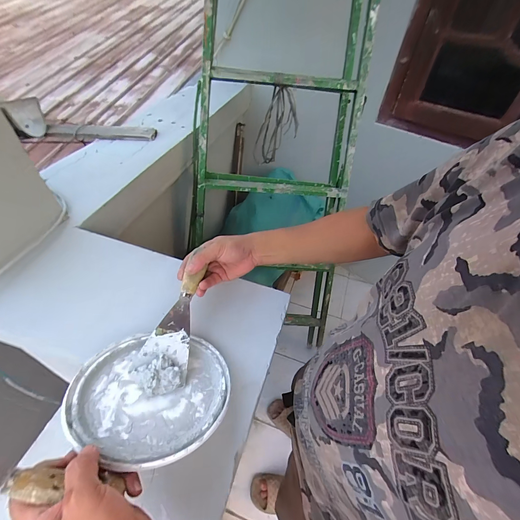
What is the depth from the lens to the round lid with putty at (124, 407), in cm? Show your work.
Opposite edges: (61, 404), (228, 404)
Physical size parallel to the image plane ≈ 19.8 cm
Size in pixels = 228 - 61 = 167 px
Focal length ≈ 280 px
Distance from the camera = focal length * physical size / size in pixels = 280 * 19.8 / 167 = 33.2 cm
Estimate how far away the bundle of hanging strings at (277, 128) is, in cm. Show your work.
Opposite edges: (291, 88), (264, 164)
Physical size parallel to the image plane ≈ 25.9 cm
Size in pixels = sqrt((291 - 264)^2 + (164 - 88)^2) = 81 px
Distance from the camera = focal length * physical size / size in pixels = 280 * 25.9 / 81 = 89.5 cm
